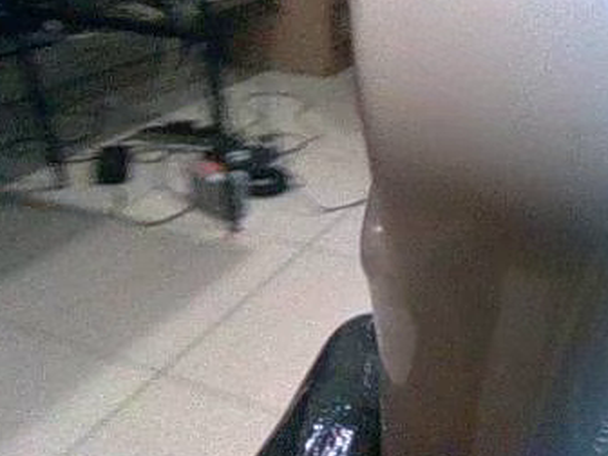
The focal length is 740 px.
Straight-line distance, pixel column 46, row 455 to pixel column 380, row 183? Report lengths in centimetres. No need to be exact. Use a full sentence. Measured point to point, pixel column 46, row 455 and pixel column 380, row 183 are 107cm apart.
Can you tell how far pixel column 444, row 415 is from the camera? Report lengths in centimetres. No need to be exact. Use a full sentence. From the viewpoint of this photo, pixel column 444, row 415 is 5cm away.
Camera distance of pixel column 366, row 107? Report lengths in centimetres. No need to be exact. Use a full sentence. Measured from the camera, pixel column 366, row 107 is 6cm away.
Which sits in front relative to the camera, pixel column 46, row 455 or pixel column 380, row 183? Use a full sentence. Pixel column 46, row 455 and pixel column 380, row 183 differ in depth, and the closer of them is pixel column 380, row 183.
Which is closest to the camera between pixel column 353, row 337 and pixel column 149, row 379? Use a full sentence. Comparing pixel column 353, row 337 and pixel column 149, row 379, the smaller distance from the camera belongs to pixel column 353, row 337.
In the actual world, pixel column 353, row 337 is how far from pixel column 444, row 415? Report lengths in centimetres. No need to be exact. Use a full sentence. As the crow flies, pixel column 353, row 337 to pixel column 444, row 415 is 2cm.
